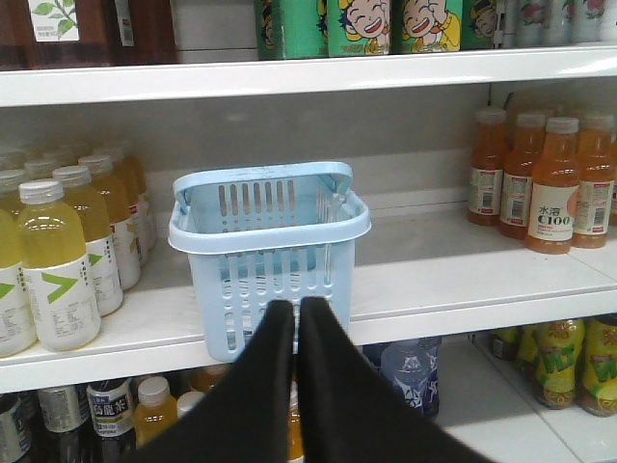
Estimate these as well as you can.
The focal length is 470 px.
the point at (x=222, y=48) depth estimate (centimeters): 77.5
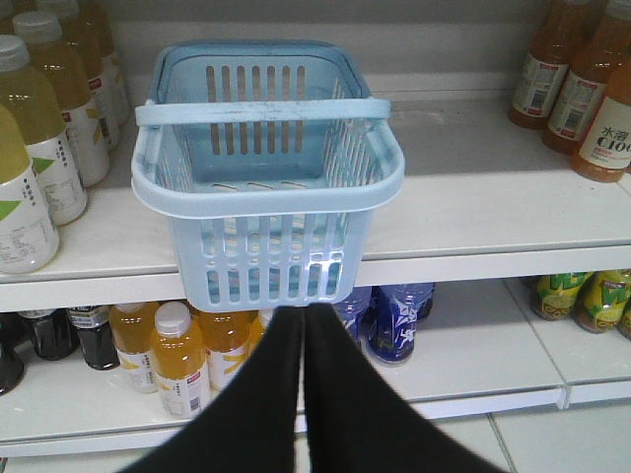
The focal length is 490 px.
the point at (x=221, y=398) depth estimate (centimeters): 7.7
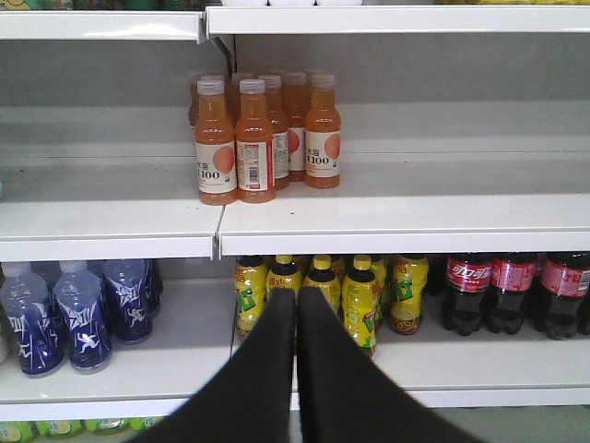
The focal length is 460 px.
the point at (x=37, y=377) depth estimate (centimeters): 80.9
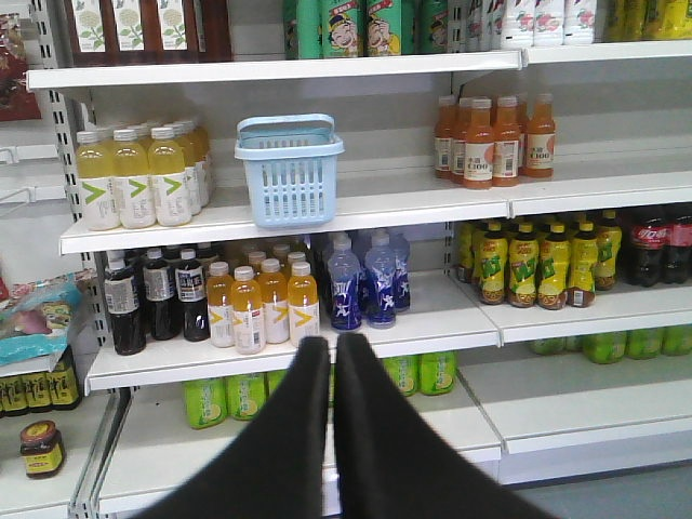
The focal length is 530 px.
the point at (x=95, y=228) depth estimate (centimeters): 101.0
